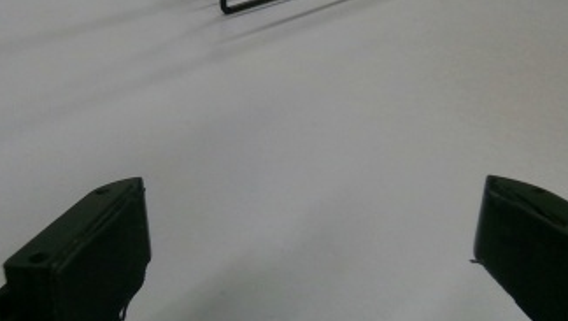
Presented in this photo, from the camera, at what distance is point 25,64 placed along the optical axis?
0.651 ft

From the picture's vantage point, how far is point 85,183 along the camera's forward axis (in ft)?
0.514

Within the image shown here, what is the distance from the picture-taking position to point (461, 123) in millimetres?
213

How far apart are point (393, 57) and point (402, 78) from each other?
0.070 feet

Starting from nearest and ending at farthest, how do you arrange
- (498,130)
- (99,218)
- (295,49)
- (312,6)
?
(99,218)
(498,130)
(295,49)
(312,6)

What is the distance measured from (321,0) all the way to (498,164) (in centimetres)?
16.8

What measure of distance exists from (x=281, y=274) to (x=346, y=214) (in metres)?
0.040

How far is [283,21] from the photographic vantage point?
0.844 ft

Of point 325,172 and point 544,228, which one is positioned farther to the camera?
point 325,172

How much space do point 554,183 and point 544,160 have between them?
0.015 metres

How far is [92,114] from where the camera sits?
0.597ft

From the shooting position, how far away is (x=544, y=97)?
0.240m

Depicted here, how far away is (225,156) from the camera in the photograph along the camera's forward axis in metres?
0.176

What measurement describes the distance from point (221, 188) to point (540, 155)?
0.554 ft

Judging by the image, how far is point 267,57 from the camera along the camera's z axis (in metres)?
0.230

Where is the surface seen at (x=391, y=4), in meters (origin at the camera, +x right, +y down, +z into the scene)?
(0.081, -0.118, 0.293)

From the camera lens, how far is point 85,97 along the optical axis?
0.189 meters

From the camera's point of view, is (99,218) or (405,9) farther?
(405,9)

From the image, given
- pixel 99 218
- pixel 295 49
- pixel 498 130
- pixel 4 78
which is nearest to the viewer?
pixel 99 218

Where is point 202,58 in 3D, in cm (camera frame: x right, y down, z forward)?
(-4.8, -5.9, 22.1)

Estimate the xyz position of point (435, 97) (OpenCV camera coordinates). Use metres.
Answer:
(0.088, -0.037, 0.226)

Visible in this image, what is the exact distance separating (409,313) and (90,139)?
0.154 meters

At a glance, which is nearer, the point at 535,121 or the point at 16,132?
the point at 16,132
